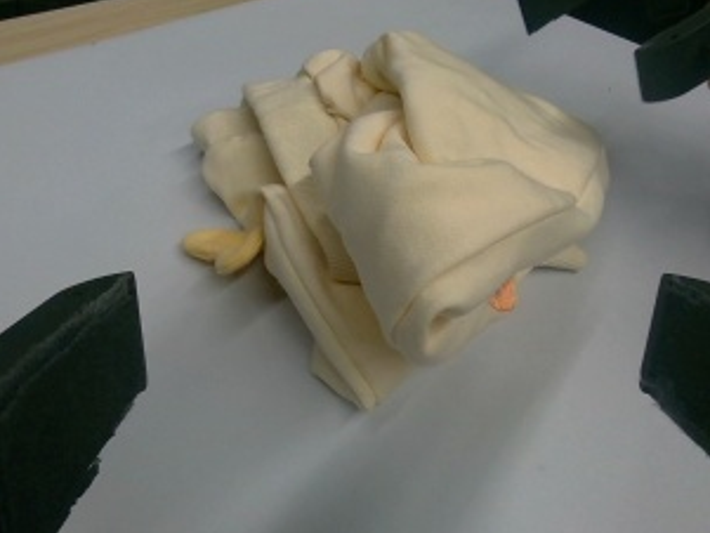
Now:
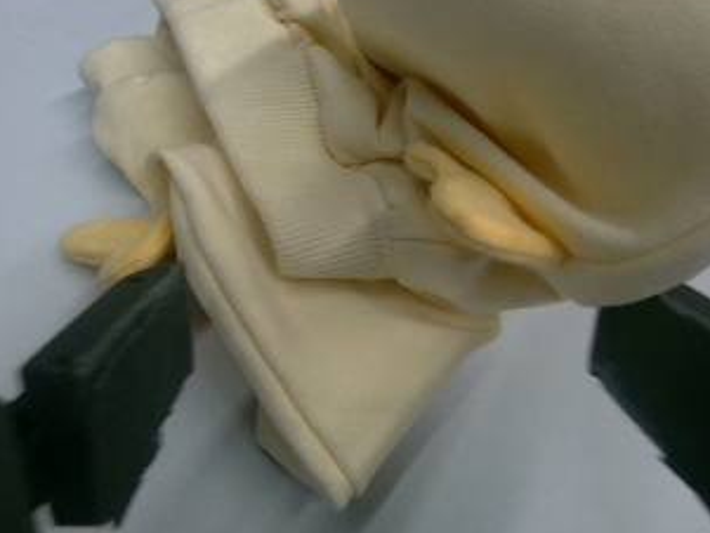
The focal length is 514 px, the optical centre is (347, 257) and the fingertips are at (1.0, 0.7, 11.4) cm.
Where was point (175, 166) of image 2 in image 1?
[271, 198]
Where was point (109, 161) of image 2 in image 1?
[213, 192]
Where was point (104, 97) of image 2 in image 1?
[212, 150]
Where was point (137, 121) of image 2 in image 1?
[235, 166]
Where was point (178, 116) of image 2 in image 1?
[259, 164]
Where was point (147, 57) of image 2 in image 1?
[240, 124]
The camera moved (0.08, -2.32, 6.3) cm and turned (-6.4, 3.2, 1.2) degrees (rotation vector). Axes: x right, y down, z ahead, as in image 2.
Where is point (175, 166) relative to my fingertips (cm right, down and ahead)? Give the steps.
Match in image 1: (271, 198)
Lens distortion: small
Without the rotation = (271, 198) rotated by (6.4, -3.2, -1.2) degrees = (238, 140)
Shift in x = 238 − 175 = 63 px
Pixels from centre = 238 − 347 = -109 px
Depth = (focal length × move right − pixels from centre × move ahead) ÷ shift = (514 × 0.08 − (-109) × 6.3) ÷ 63 = (41.12 − (-686.7)) ÷ 63 = 727.82 ÷ 63 = 11.6 cm
Right of the camera = (x − centre x) × depth ÷ focal length = (175 − 347) × 11.6 ÷ 514 = -3.9 cm
Down from the camera = (y − centre y) × depth ÷ focal length = (166 − 257) × 11.6 ÷ 514 = -2.1 cm
From the fingertips = (right, down, depth) − fingertips = (-3.9, -2.1, 11.6) − (1.0, 0.7, 11.4) = (-4.9, -2.8, 0.2) cm
Between the fingers? no
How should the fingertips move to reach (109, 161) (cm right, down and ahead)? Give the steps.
Match in image 1: (213, 192)
Lens distortion: small
Without the rotation = (213, 192) rotated by (6.4, -3.2, -1.2) degrees = (177, 134)
Shift in x = 177 − 109 = 68 px
Pixels from centre = 177 − 347 = -170 px
Depth = (focal length × move right − pixels from centre × move ahead) ÷ shift = (514 × 0.08 − (-170) × 6.3) ÷ 68 = (41.12 − (-1071)) ÷ 68 = 1112.12 ÷ 68 = 16.4 cm
Right of the camera = (x − centre x) × depth ÷ focal length = (109 − 347) × 16.4 ÷ 514 = -7.6 cm
Down from the camera = (y − centre y) × depth ÷ focal length = (161 − 257) × 16.4 ÷ 514 = -3.1 cm
From the fingertips = (right, down, depth) − fingertips = (-7.6, -3.1, 16.4) − (1.0, 0.7, 11.4) = (-8.6, -3.8, 5.0) cm
Between the fingers? no
